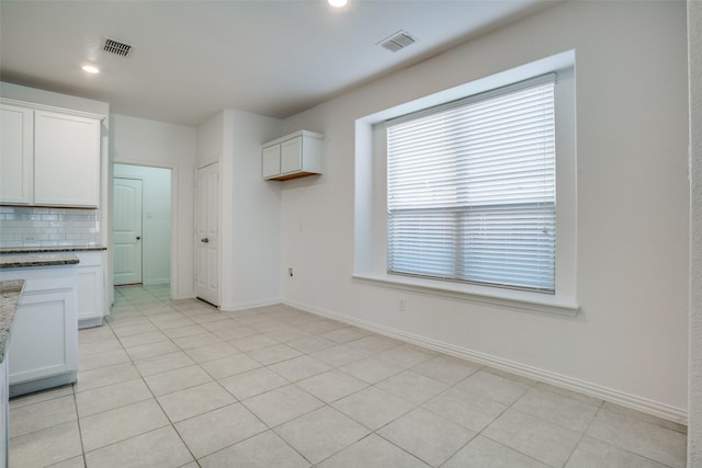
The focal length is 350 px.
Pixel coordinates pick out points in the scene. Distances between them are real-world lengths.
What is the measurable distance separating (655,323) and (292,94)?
389 cm

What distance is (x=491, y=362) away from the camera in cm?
277

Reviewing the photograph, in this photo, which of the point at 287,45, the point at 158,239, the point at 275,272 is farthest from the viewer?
the point at 158,239

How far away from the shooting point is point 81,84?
149 inches

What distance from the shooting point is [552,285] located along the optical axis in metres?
2.67

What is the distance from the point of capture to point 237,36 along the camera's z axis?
285 cm

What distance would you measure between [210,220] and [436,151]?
3273 millimetres

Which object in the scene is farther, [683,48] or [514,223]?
[514,223]

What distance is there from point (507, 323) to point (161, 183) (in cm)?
668

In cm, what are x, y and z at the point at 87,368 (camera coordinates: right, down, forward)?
(-205, 105, 271)

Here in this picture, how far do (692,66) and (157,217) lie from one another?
299 inches

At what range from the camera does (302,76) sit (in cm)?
360

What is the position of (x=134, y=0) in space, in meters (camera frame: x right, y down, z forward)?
(-1.49, -1.61, 2.40)

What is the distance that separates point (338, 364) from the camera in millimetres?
2834

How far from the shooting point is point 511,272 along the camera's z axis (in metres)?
2.91

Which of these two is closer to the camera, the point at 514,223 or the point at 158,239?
the point at 514,223

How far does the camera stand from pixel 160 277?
22.4 ft

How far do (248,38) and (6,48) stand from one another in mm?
2151

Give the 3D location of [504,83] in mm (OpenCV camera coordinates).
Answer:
(1268, -1246, 2893)

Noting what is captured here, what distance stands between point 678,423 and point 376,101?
11.2 feet

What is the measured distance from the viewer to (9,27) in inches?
107

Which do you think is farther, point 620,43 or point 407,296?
point 407,296

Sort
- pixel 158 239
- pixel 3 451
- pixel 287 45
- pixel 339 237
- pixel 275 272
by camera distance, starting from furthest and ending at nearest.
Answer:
pixel 158 239, pixel 275 272, pixel 339 237, pixel 287 45, pixel 3 451
